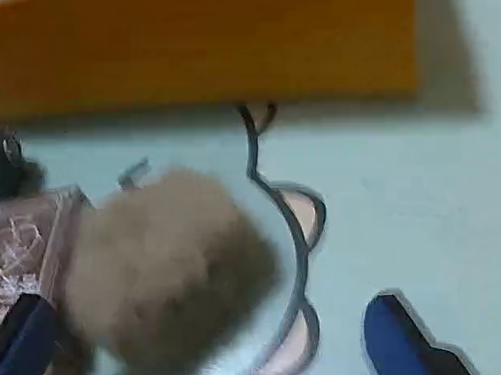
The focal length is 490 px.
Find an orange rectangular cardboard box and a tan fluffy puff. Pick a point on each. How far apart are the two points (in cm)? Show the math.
Orange rectangular cardboard box: pixel (271, 9), depth ≈ 14.6 cm
Tan fluffy puff: pixel (169, 264), depth ≈ 12.3 cm
Difference across the image ≈ 8.0 cm
Depth difference = 14.6 − 12.3 = 2.3 cm
Total distance = √(difference across the image² + depth difference²) = √(8.0² + 2.3²) = 8.3 cm
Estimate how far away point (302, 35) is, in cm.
15.1
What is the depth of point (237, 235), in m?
0.13
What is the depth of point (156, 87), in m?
0.19
